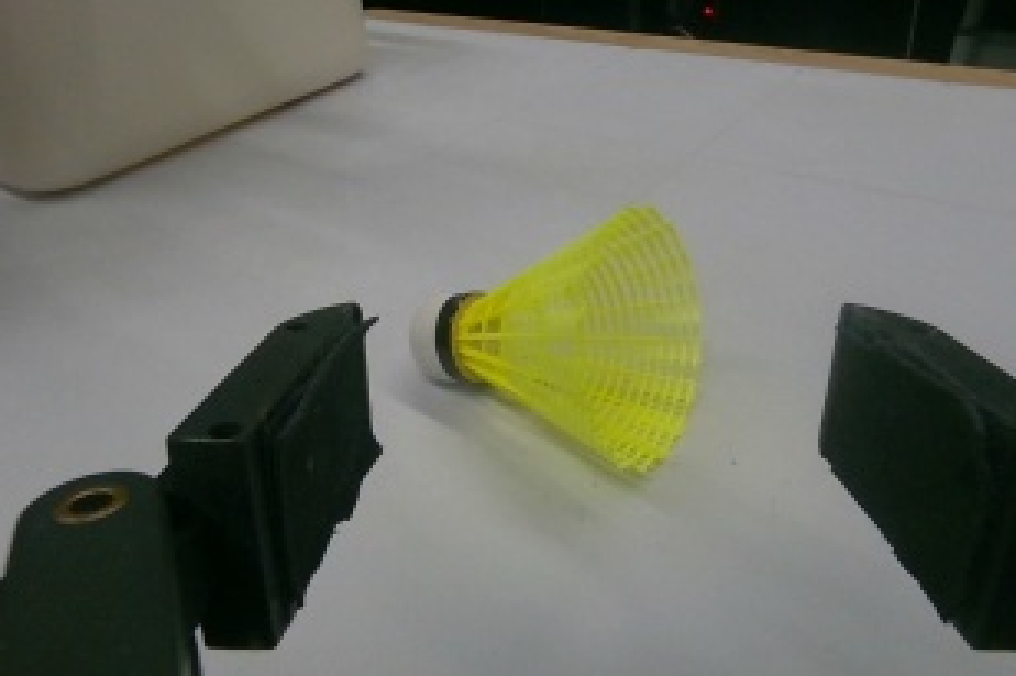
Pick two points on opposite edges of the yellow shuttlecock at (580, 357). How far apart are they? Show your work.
Actual span ≈ 6.1 cm
Edge pixels: (532, 263), (640, 475)
Span in the image = √((640 − 532)² + (475 − 263)²) = 238 px
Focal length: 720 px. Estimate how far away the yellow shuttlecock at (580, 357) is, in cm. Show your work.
Depth = focal length × actual span / span in the image = 720 × 6.1 / 238 = 18.5 cm
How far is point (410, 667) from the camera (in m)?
0.145
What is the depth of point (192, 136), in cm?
40.2
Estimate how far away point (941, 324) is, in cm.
22.2
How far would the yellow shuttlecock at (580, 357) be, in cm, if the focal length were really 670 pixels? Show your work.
Depth = focal length × actual span / span in the image = 670 × 6.1 / 238 = 17.2 cm
